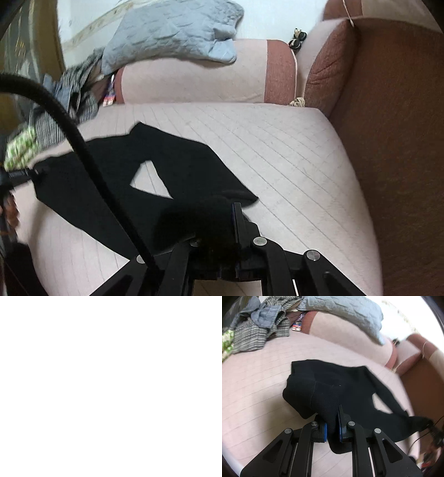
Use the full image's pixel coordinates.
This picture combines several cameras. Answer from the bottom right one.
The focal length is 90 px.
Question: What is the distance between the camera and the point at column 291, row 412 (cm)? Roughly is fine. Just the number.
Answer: 17

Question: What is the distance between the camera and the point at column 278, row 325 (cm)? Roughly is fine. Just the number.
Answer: 33

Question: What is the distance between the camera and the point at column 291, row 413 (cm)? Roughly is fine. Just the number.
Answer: 17

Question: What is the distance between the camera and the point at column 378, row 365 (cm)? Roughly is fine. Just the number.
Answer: 51

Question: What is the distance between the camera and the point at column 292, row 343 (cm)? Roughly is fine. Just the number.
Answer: 34

